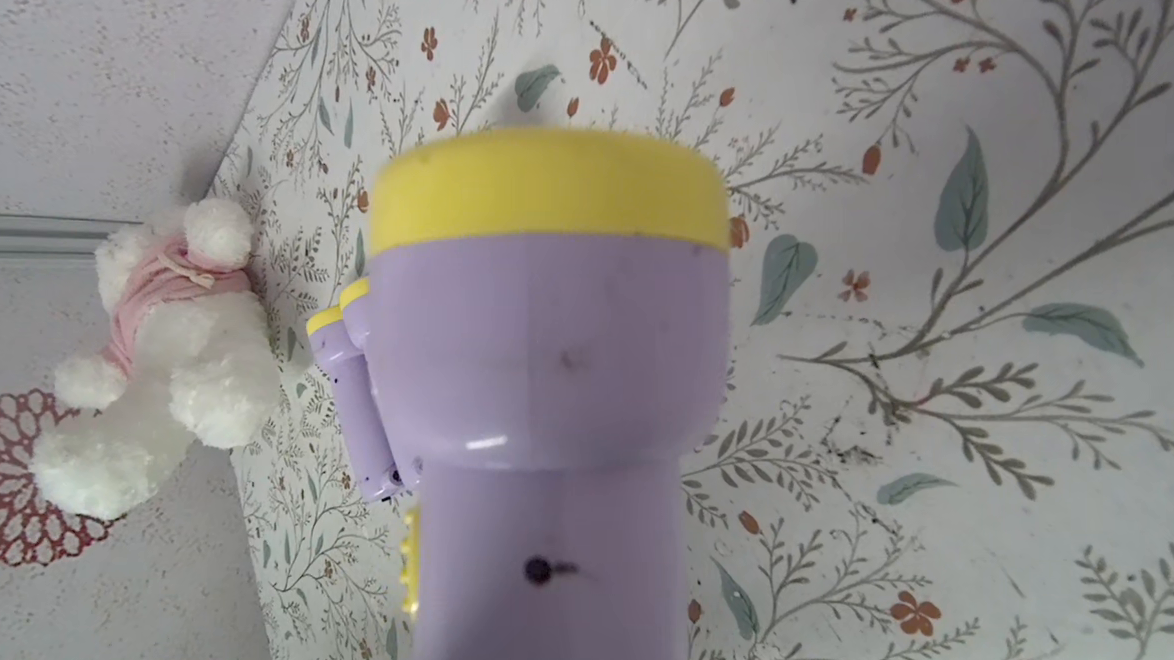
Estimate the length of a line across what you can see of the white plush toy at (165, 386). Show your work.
Physical span ≈ 24.6 cm
Edges: (134, 505), (216, 198)
Apparent span = √((216 − 134)² + (505 − 198)²) = 318 px
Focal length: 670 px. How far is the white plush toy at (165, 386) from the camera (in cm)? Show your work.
Depth = focal length × physical span / apparent span = 670 × 24.6 / 318 = 51.8 cm
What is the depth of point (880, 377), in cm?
22.3
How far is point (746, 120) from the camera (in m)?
0.250
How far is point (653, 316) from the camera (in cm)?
7.4
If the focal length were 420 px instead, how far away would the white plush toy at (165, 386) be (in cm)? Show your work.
Depth = focal length × physical span / apparent span = 420 × 24.6 / 318 = 32.5 cm
